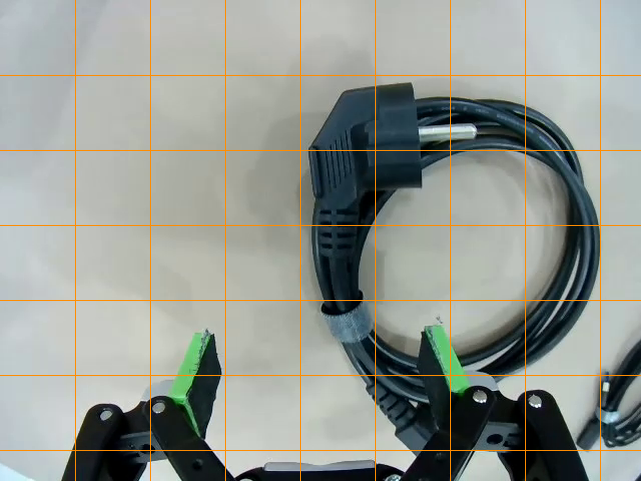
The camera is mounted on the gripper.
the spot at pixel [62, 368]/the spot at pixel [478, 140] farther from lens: the spot at pixel [62, 368]
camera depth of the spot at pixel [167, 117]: 5.2 inches
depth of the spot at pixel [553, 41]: 5.3 inches
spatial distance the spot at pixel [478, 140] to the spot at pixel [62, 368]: 9.4 inches
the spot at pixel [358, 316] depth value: 5.7 inches
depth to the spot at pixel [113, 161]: 5.2 inches
